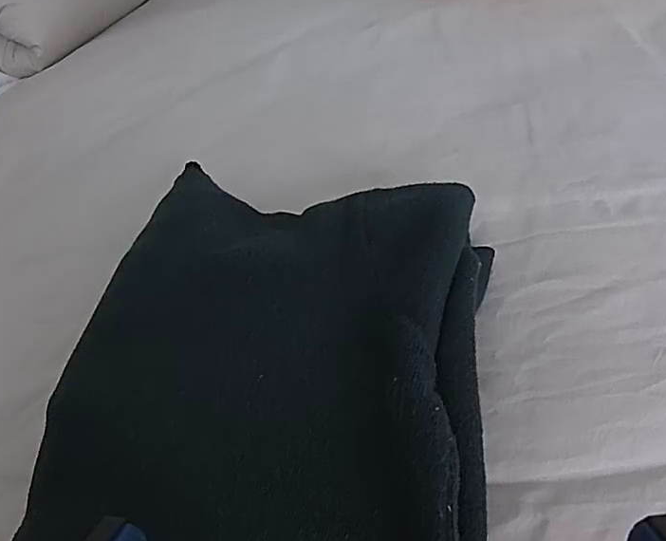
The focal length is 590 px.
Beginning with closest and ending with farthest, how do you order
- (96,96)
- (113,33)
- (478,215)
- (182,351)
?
(182,351) → (478,215) → (96,96) → (113,33)

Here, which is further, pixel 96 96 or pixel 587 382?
pixel 96 96

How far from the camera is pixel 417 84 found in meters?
0.559

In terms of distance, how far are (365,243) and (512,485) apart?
14.2 cm

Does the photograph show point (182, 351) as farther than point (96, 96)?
No

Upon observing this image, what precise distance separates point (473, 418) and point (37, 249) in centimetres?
45.0

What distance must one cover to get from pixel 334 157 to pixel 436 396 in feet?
0.964

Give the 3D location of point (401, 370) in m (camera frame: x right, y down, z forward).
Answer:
(0.028, 0.040, 0.232)

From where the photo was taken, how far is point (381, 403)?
0.227m

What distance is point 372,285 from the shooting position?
0.909 ft

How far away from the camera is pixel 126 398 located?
261mm

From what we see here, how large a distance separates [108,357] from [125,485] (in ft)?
0.238

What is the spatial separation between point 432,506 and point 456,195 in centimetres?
17.9

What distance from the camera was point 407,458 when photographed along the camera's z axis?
0.206 metres

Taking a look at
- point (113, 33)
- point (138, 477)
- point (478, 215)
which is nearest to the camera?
point (138, 477)

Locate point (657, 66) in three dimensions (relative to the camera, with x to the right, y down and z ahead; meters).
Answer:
(0.329, -0.224, 0.514)

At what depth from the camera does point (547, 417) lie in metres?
0.253

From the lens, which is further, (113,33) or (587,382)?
(113,33)

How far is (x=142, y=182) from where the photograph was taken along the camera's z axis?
1.770 feet

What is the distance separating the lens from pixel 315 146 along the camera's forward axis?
0.500m

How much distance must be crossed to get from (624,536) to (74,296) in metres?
0.409

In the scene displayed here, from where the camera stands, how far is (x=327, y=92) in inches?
23.13

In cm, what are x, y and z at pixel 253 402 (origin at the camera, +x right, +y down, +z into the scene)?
(-3.5, 5.6, 24.6)
